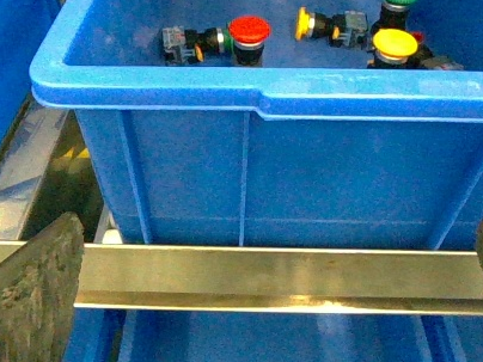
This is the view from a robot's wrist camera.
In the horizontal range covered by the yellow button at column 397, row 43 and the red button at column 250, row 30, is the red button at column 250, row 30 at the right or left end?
Left.
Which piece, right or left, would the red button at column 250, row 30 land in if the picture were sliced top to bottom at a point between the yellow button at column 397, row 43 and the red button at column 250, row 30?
Left.
